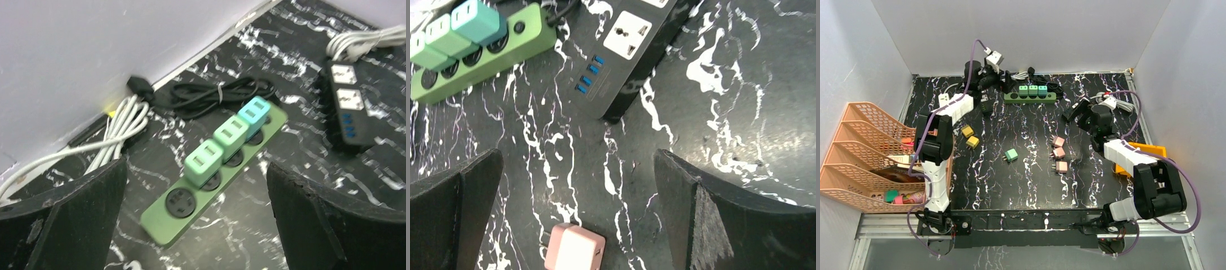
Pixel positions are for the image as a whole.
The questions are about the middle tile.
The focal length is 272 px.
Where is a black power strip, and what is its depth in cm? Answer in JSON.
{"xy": [638, 38], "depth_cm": 23.0}
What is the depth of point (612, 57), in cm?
24.1
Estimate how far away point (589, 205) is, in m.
0.26
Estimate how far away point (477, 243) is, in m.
0.12
